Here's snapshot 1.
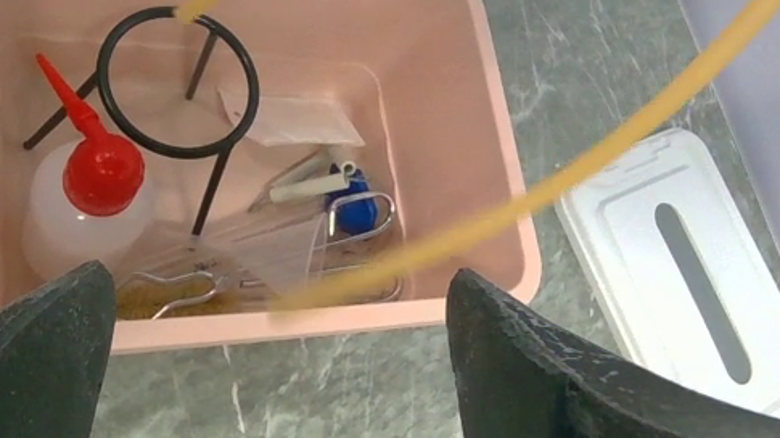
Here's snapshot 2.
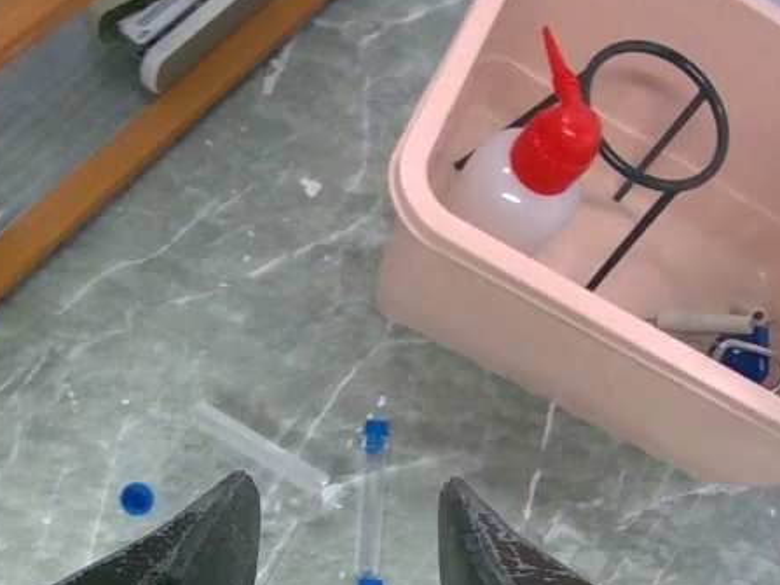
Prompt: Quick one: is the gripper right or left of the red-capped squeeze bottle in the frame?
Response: Left.

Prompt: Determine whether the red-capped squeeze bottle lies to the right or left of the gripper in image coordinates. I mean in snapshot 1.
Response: Left.

